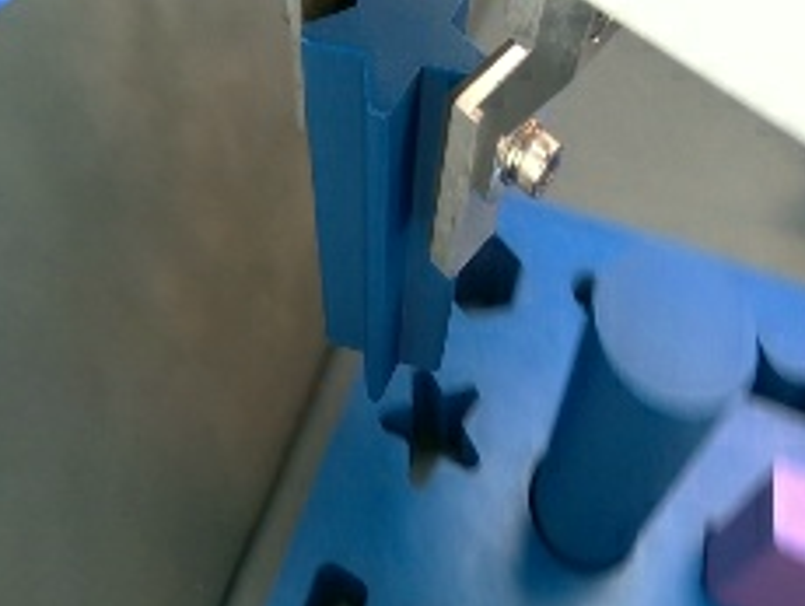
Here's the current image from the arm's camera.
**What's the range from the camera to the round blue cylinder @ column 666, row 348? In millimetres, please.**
140 mm

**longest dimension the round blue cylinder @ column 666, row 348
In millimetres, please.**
100 mm

